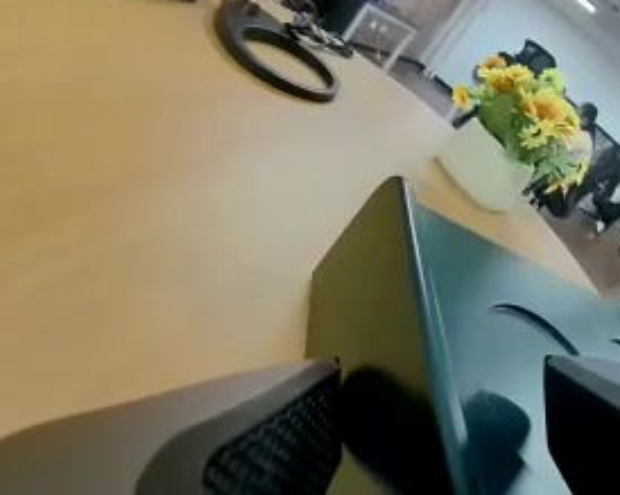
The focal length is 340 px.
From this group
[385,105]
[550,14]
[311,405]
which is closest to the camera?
[311,405]

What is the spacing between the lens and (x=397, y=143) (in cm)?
39.6

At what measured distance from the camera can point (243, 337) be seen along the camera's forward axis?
164 mm

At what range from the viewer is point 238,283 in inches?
7.14

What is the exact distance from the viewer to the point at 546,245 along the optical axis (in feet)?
1.353

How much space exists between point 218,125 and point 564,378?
0.260 metres

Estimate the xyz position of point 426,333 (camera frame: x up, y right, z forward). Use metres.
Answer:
(-0.028, 0.035, 0.104)

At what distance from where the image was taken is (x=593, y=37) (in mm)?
2922

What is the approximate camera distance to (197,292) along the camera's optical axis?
169mm

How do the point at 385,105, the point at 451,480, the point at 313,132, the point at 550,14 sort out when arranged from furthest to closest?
the point at 550,14 > the point at 385,105 > the point at 313,132 > the point at 451,480

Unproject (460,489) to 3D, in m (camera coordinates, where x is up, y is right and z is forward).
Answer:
(-0.063, 0.032, 0.075)

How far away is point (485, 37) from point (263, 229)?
524.1 centimetres

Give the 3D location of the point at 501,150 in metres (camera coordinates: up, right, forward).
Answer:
(0.112, 0.217, 0.342)

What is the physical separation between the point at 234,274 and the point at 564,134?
36.3 cm

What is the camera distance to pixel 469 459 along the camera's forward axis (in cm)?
8.0

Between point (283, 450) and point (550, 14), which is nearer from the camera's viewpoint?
point (283, 450)

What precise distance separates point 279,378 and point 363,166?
247 millimetres

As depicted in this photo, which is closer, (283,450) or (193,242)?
(283,450)

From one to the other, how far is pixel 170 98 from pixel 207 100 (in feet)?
0.101

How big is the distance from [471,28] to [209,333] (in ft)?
17.696

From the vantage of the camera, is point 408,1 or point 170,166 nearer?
point 170,166

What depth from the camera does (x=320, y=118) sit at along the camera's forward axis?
1.117ft

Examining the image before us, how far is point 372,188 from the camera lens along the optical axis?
0.297 m
